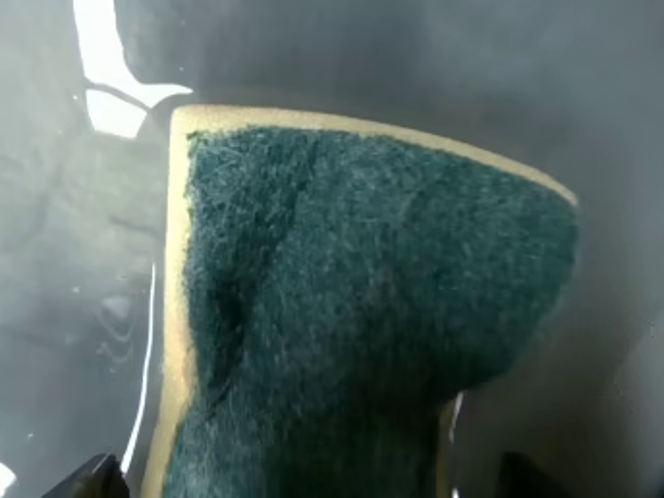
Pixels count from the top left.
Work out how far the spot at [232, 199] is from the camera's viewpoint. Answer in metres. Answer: 0.071 m
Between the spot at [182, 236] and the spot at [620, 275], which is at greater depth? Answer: The spot at [620, 275]
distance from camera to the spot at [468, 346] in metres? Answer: 0.075 m
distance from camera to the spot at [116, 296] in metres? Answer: 0.100 m
